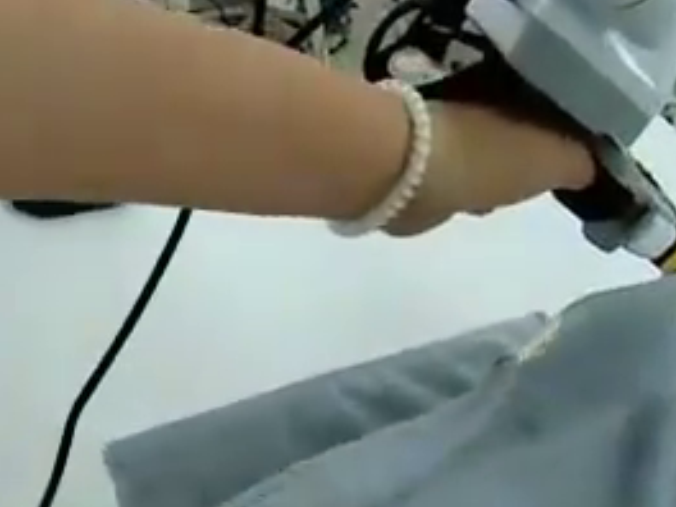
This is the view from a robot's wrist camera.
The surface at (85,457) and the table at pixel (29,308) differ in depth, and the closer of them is the surface at (85,457).
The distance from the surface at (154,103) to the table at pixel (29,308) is 24.5 centimeters.
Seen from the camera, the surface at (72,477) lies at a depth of 23.4 centimeters.
